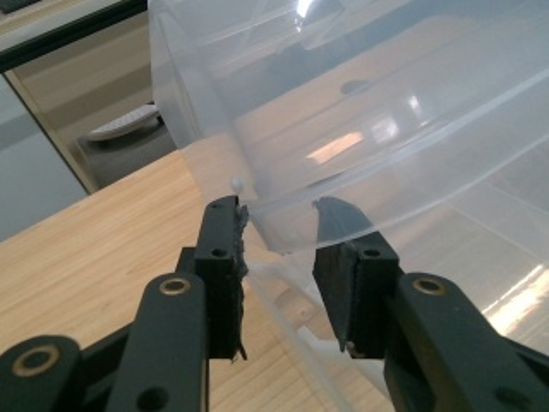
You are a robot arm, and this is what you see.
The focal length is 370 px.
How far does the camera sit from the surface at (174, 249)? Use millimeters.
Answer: Around 383 mm
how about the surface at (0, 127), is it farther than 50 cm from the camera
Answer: Yes
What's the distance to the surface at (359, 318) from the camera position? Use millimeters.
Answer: Around 81 mm
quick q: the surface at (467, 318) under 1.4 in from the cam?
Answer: No
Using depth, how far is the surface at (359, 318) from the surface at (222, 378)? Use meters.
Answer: Around 0.225 m
